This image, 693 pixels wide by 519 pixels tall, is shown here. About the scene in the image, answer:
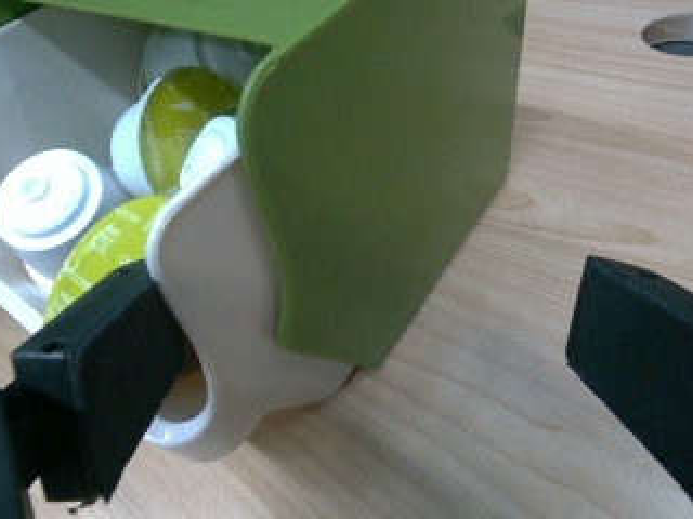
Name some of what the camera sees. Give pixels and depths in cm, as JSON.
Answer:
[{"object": "drawer wall", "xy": [217, 282], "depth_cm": 8.3}]

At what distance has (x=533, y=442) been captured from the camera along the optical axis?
15.5 centimetres

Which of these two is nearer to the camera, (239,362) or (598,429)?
(239,362)

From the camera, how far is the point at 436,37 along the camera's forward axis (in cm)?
12.4

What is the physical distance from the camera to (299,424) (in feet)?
0.564

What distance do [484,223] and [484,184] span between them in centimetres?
2.1

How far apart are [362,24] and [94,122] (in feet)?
0.443

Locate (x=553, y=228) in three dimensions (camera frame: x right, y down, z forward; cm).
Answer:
(9.0, -1.4, 20.9)

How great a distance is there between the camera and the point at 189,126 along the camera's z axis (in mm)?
150

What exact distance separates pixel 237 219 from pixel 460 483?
0.118 metres

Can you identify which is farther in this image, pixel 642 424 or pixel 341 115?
pixel 341 115

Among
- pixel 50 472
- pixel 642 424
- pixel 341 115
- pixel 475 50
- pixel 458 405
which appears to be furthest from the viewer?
pixel 458 405

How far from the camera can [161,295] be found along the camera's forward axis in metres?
0.074

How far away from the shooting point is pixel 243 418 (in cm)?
11.2

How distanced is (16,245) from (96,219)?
2.6cm

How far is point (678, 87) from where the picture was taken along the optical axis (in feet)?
0.830

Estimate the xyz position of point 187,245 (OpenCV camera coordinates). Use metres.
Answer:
(-0.025, -0.002, 0.074)

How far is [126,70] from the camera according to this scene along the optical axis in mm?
184
